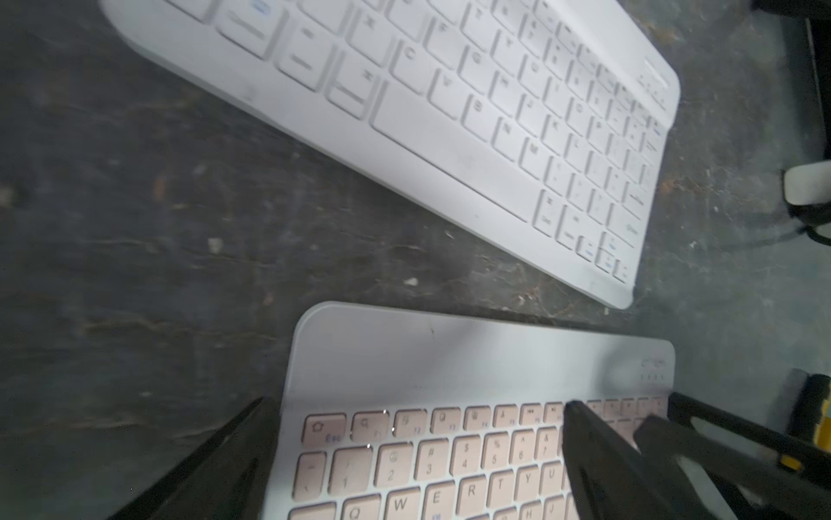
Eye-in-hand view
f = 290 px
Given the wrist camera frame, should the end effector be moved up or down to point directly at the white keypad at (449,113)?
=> up
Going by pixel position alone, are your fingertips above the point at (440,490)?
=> yes
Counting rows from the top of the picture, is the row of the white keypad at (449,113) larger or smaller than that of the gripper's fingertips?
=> smaller
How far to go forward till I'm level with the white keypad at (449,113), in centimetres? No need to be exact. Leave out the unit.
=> 7
